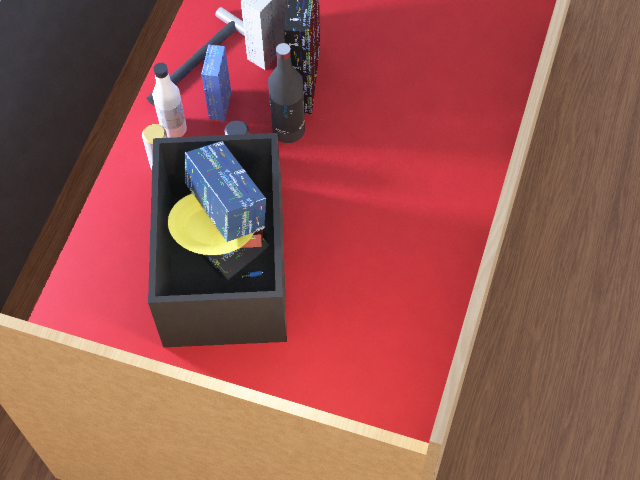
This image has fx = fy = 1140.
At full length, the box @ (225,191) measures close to 0.21 m.
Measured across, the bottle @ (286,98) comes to 0.07 m.
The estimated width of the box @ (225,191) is 0.11 m.
